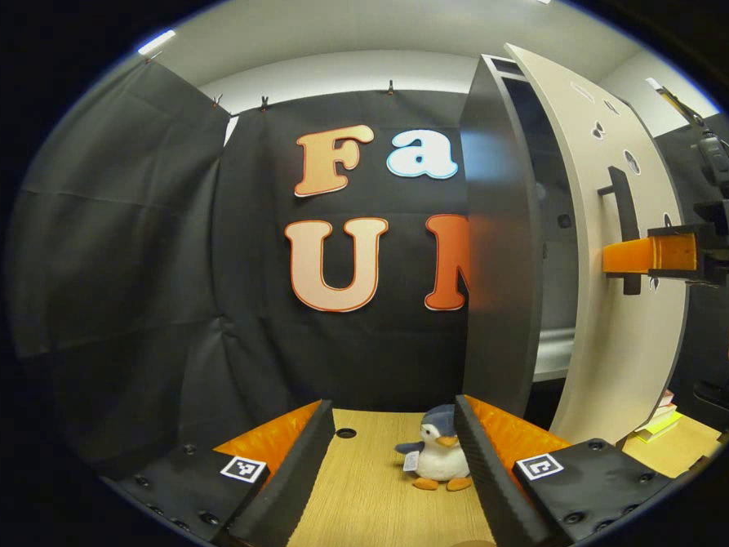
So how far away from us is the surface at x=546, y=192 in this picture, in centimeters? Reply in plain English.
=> It's roughly 52 cm from the lens.
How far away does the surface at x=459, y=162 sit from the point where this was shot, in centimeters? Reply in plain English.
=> The depth is 73 cm.
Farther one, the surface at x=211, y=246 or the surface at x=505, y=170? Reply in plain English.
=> The surface at x=211, y=246 is further.
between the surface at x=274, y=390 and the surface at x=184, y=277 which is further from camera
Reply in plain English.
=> The surface at x=274, y=390 is deeper.
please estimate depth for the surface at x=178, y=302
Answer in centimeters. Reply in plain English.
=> It's about 64 cm away.
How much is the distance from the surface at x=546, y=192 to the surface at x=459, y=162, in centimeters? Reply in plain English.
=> Just about 31 cm.
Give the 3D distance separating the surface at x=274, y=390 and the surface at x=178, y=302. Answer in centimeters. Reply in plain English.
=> About 47 cm.
